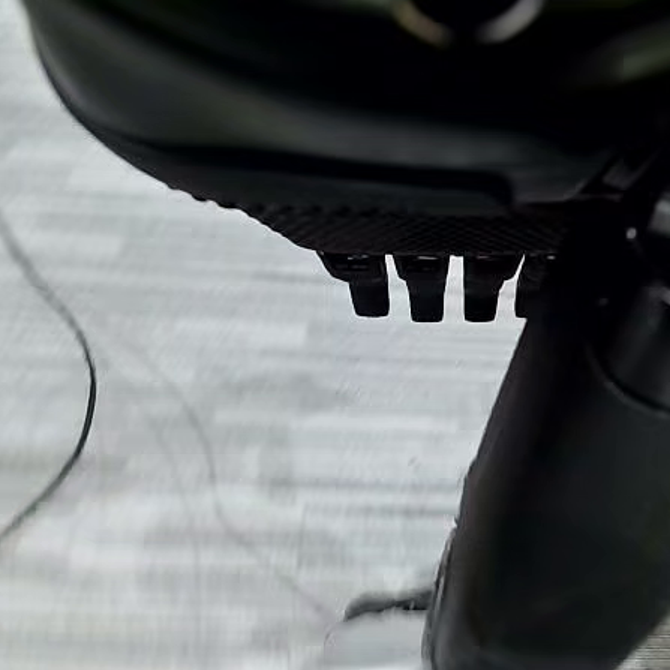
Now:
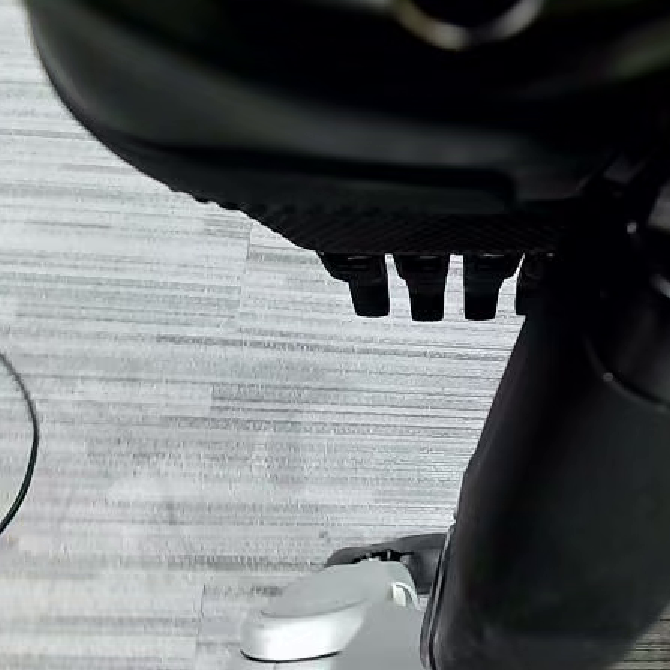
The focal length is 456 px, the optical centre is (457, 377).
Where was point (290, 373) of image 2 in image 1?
hidden
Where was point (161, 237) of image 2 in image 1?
hidden
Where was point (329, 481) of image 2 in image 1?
[418, 412]
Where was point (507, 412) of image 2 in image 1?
on the gripper
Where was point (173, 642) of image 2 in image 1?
[280, 553]
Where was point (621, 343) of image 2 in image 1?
on the gripper
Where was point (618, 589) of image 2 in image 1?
on the gripper
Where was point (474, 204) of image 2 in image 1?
on the gripper
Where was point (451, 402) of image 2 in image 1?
hidden
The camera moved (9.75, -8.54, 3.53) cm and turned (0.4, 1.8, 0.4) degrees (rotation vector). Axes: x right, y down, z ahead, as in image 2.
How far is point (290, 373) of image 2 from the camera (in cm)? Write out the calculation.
Same point in image 1: hidden, so can't triangulate
Estimated depth ≈ 64.9 cm
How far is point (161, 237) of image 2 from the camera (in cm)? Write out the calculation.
Same point in image 1: hidden, so can't triangulate
Estimated depth ≈ 68.3 cm
